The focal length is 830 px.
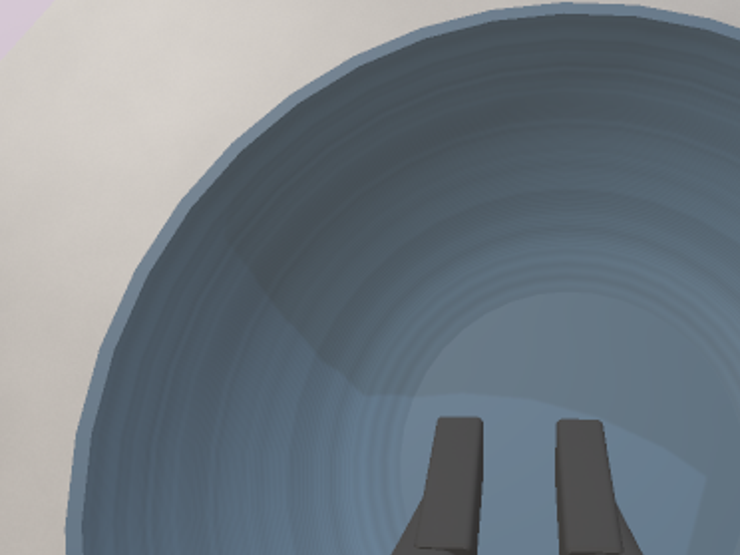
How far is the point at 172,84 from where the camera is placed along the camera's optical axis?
0.247 meters

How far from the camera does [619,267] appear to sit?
0.199 metres

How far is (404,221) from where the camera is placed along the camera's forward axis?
20.1cm

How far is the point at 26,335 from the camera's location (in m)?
0.231

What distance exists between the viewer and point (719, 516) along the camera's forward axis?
0.180 metres

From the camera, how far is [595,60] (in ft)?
0.591

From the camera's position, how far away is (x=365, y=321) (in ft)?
0.667

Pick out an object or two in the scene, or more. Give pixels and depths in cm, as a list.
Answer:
- bowl (651, 285): 19.7 cm

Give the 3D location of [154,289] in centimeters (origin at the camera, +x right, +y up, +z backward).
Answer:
(-4.2, -0.2, -17.5)

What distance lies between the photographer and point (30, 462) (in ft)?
0.724
